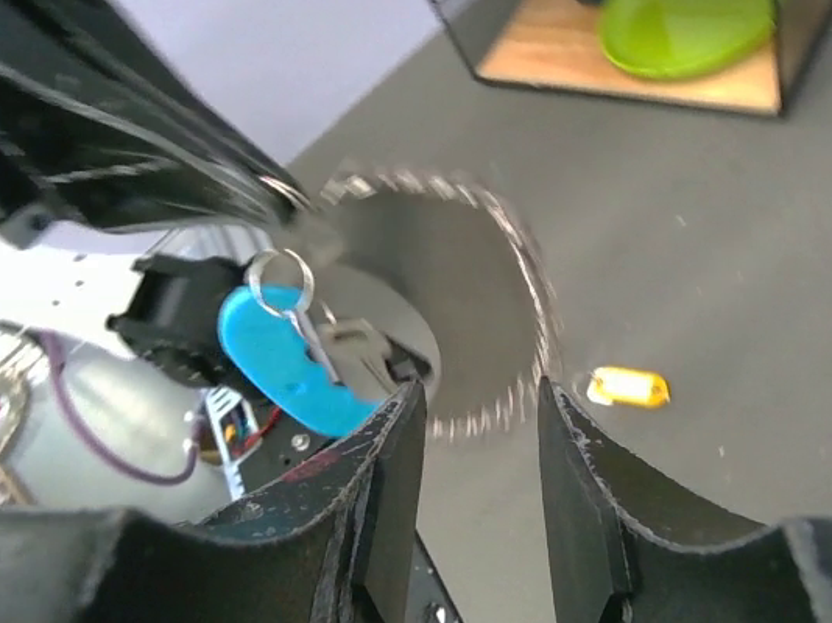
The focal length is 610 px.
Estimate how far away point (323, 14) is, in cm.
66.3
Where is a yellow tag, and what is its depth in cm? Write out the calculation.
Location: (644, 390)
Edges: (591, 384), (669, 390)
Size in the image = √((669 - 591)² + (390 - 384)²) = 78 px
True size ≈ 5.1 cm
Distance = focal length × true size / size in the image = 610 × 5.1 / 78 = 39.9 cm
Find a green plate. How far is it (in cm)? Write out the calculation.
Location: (689, 13)
Edges: (601, 15), (770, 1)
Size in the image = √((770 - 601)² + (15 - 1)²) = 170 px
True size ≈ 13.5 cm
Distance = focal length × true size / size in the image = 610 × 13.5 / 170 = 48.4 cm
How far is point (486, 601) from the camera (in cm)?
38.2
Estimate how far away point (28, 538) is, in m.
0.03
